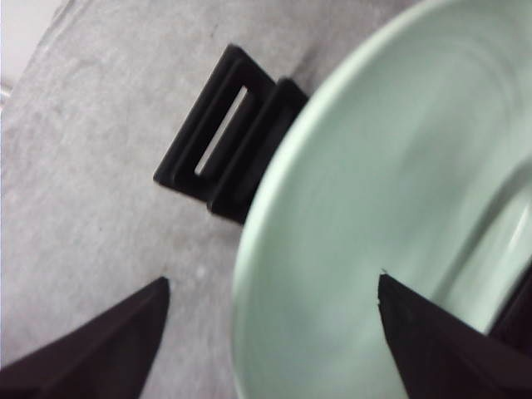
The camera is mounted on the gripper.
The side-to-side move that centers the gripper on the green plate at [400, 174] is 2.0 inches right.
To point straight at the green plate, the robot's hand shifts in its camera picture up.
Relative to the camera, the green plate sits at a depth of 6.0 inches.
